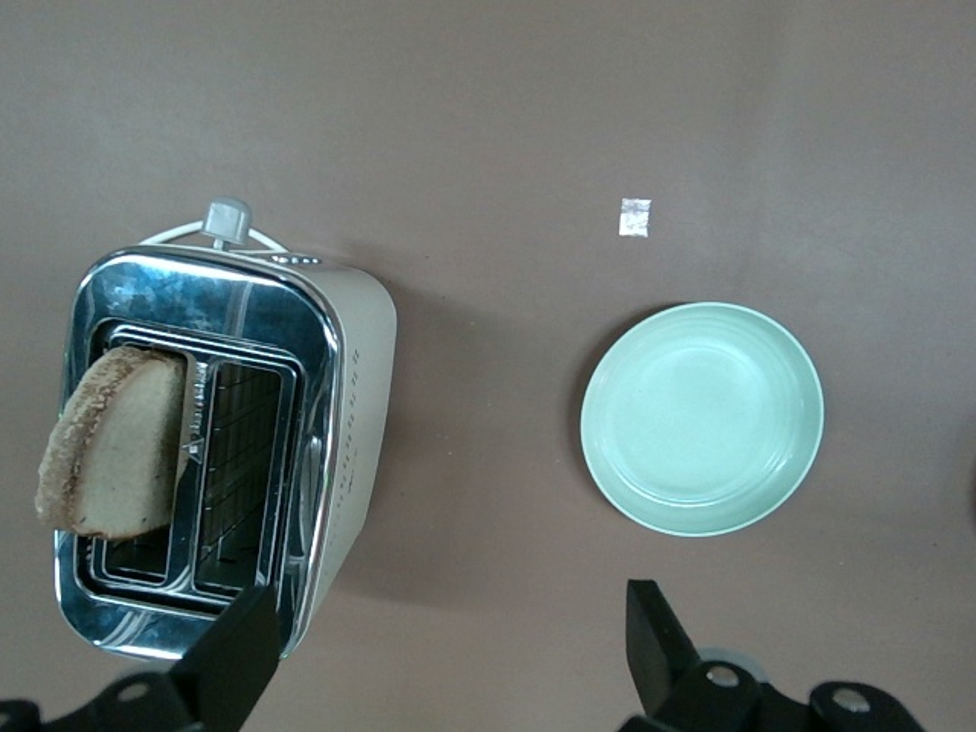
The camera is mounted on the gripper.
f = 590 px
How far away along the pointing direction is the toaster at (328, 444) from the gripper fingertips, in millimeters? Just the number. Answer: 165
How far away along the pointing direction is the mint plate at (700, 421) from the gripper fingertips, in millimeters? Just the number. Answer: 337
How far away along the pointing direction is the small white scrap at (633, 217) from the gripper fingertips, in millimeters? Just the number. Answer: 329
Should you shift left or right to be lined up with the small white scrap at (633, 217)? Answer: right
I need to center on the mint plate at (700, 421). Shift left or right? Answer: right
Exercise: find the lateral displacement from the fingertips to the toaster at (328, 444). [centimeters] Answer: 8.1 left
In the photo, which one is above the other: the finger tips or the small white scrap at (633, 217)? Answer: the small white scrap at (633, 217)
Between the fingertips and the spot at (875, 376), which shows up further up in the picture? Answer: the spot at (875, 376)
